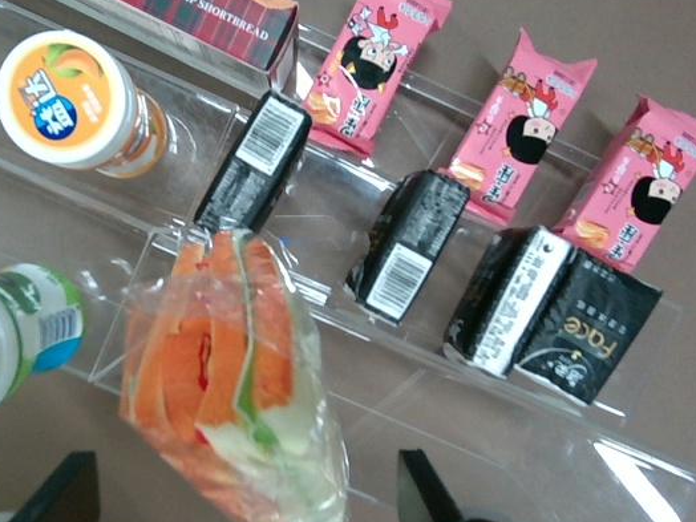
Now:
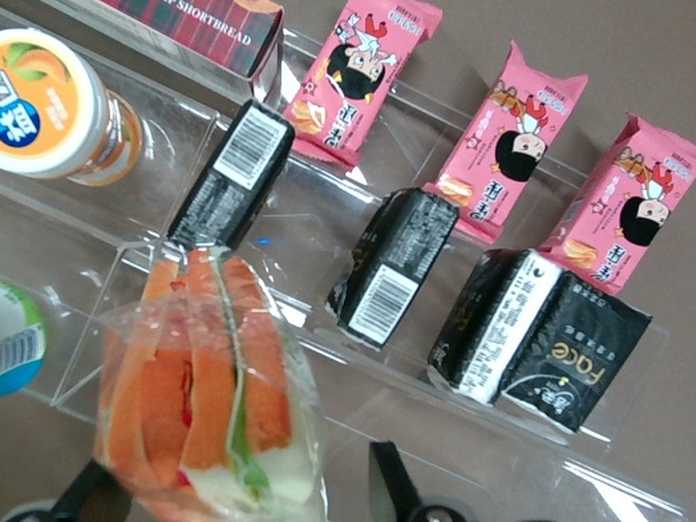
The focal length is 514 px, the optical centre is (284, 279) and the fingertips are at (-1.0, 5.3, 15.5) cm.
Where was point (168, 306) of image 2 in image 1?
[192, 284]
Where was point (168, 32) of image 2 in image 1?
[189, 30]
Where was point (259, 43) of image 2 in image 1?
[276, 37]
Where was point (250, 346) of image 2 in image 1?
[263, 317]
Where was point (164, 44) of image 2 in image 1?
[185, 42]
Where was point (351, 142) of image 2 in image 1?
[365, 131]
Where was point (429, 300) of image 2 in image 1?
[444, 282]
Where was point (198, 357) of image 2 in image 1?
[216, 330]
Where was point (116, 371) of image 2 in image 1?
[143, 343]
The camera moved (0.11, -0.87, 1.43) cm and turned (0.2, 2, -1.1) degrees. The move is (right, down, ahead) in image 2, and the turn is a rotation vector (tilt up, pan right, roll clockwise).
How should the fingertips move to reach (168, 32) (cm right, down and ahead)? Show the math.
Match in image 1: (189, 30)
Lens distortion: small
Without the rotation = (189, 30) rotated by (-0.2, -2, 1.1) degrees = (175, 29)
Parallax in x = 175 − 168 = 7 px, too small to triangulate
Depth by eye ≈ 25.2 cm
Right of the camera ≈ -5.8 cm
Down from the camera ≈ -12.3 cm
From the fingertips = (right, down, depth) − fingertips = (-5.8, -12.3, 25.2) − (-1.0, 5.3, 15.5) = (-4.8, -17.6, 9.7) cm
Would the fingertips close on that exact spot? no
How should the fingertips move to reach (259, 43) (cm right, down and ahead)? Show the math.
Match in image 1: (276, 37)
Lens distortion: small
Without the rotation = (276, 37) rotated by (-0.2, -2, 1.1) degrees = (263, 39)
Parallax in x = 263 − 259 = 4 px, too small to triangulate
Depth by eye ≈ 25.4 cm
Right of the camera = (x − centre x) × depth / focal length = (259 − 284) × 25.4 / 514 = -1.2 cm
Down from the camera = (y − centre y) × depth / focal length = (43 − 279) × 25.4 / 514 = -11.7 cm
From the fingertips = (right, down, depth) − fingertips = (-1.2, -11.7, 25.4) − (-1.0, 5.3, 15.5) = (-0.2, -17.0, 9.9) cm
Would the fingertips close on that exact spot? no
